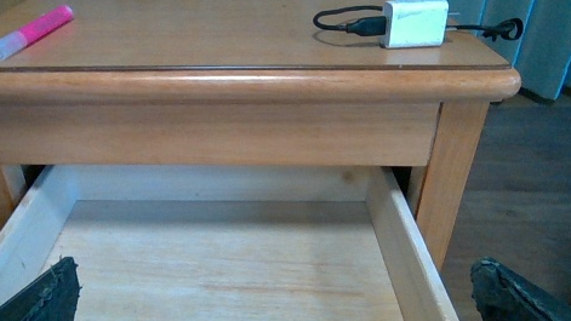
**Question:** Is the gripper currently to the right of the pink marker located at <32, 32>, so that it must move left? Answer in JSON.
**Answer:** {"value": true}

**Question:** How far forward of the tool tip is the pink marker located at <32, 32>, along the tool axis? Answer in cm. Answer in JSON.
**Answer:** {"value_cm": 35.0}

